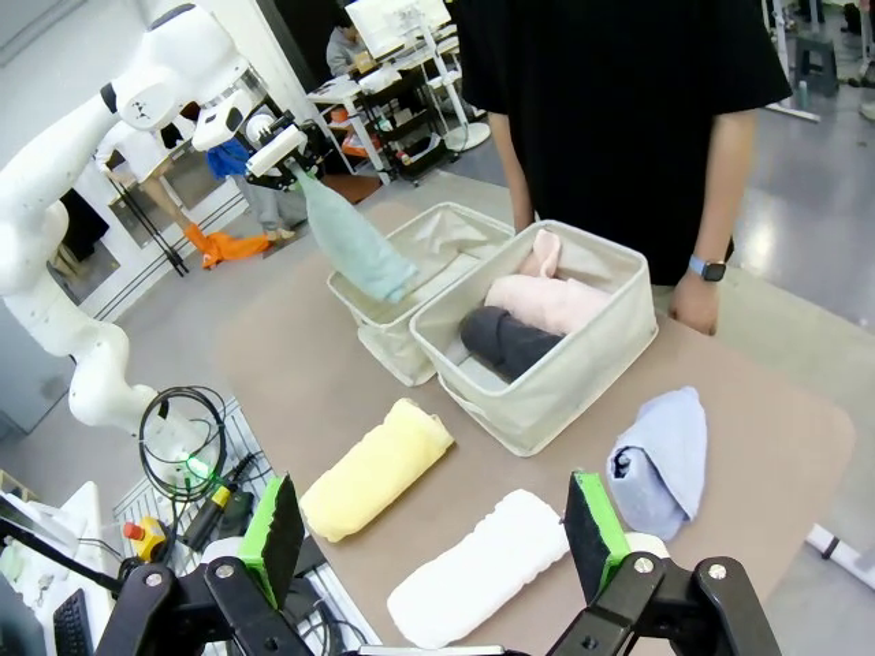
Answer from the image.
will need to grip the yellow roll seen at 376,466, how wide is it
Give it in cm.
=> Around 9.1cm
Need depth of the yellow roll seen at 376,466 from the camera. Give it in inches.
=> Around 24.8in
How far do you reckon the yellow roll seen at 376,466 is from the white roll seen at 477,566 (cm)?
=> Around 19.9cm
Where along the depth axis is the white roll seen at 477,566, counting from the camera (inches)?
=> Around 19.4in
